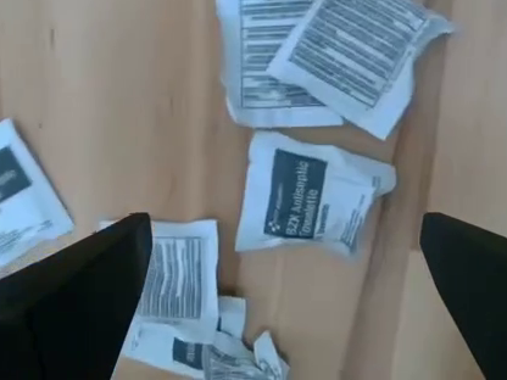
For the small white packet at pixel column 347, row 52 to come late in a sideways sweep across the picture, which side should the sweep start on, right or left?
left
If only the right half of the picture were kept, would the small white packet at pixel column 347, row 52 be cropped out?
no
